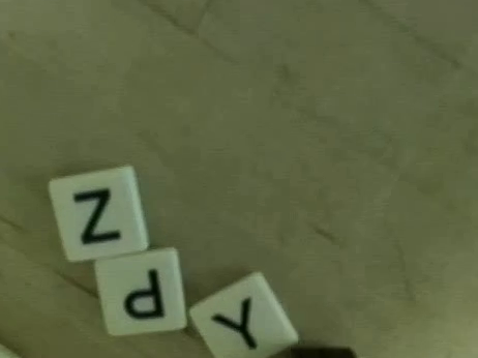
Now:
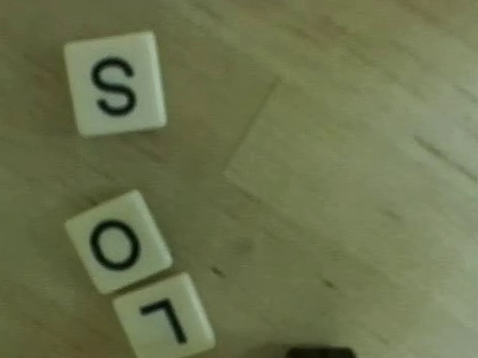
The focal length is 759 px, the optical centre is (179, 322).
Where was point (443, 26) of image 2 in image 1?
out of view
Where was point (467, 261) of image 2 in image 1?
out of view
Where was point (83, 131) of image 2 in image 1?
out of view
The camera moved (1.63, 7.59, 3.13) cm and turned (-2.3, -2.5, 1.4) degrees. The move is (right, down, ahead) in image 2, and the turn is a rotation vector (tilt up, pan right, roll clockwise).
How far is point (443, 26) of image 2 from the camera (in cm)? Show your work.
Same point in image 1: out of view, so can't triangulate
Depth by eye ≈ 14.5 cm
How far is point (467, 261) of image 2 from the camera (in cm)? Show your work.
Same point in image 1: out of view, so can't triangulate
Depth by eye ≈ 16.1 cm
